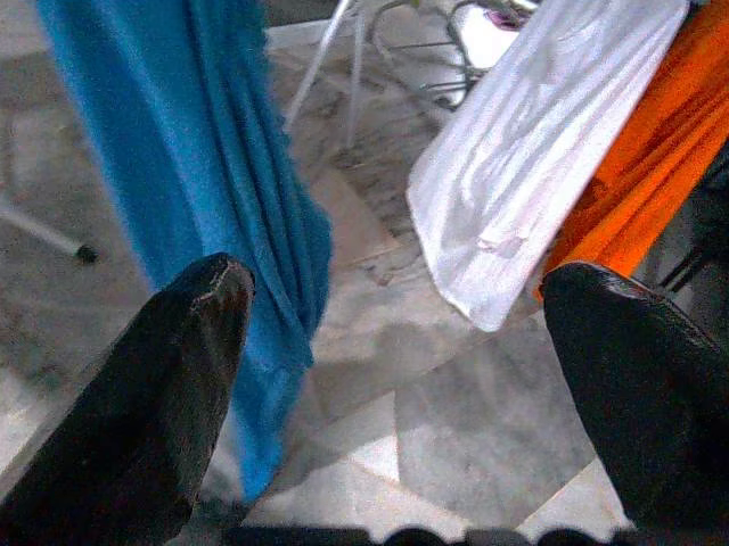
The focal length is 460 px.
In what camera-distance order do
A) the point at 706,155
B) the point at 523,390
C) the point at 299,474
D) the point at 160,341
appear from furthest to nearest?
the point at 523,390 → the point at 299,474 → the point at 706,155 → the point at 160,341

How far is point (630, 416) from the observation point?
0.073 metres

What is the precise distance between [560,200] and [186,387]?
726 millimetres

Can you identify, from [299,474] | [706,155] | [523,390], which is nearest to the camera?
[706,155]

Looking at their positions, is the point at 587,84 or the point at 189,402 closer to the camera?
the point at 189,402

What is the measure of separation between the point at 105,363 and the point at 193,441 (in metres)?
0.018

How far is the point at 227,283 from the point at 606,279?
7.0cm

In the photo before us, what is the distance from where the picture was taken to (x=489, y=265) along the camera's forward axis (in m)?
0.844

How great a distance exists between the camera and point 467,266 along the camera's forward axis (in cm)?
90.2

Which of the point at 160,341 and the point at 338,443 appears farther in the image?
the point at 338,443

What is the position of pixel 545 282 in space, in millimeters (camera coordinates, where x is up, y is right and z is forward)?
(-3, 41, 104)

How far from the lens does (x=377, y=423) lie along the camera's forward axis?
32.82 inches

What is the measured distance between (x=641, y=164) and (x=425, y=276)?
0.525m

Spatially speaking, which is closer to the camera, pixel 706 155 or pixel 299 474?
pixel 706 155

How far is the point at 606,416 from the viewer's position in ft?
0.263

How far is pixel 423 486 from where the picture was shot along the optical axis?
783 millimetres

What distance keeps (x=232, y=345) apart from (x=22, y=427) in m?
0.827

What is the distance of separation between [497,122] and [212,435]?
32.39 inches

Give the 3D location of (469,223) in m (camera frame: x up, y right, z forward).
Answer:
(0.088, 0.202, 0.880)

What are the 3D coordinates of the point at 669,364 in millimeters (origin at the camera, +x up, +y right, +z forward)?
(-13, 43, 64)

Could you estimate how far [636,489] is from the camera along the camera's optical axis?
0.235 ft

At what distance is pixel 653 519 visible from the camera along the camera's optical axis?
0.222 feet

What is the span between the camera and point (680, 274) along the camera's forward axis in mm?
1101
